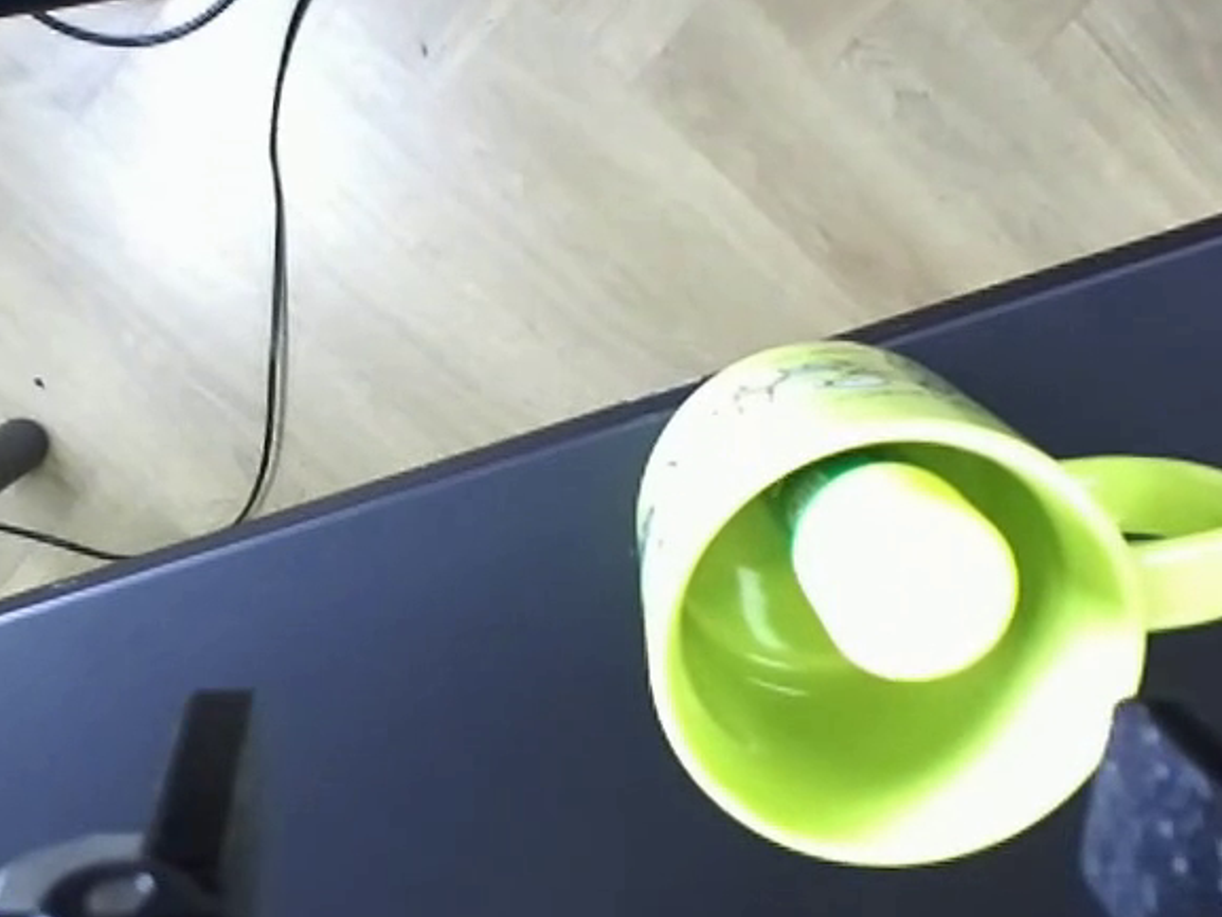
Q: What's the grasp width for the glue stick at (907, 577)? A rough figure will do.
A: I'd estimate 3cm.
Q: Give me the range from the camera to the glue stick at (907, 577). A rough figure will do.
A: Somewhere near 25cm.
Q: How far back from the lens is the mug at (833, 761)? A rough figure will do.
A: Roughly 31cm.
